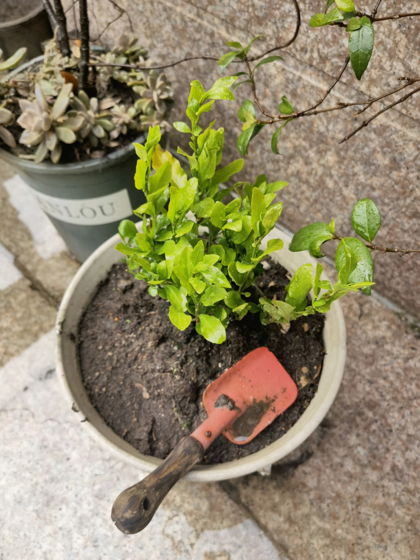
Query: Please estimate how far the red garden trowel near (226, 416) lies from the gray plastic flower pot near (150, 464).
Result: 89 millimetres
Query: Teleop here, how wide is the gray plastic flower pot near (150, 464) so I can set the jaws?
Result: 299 millimetres
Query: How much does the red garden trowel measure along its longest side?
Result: 239 millimetres
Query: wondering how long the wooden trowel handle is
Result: 103 millimetres
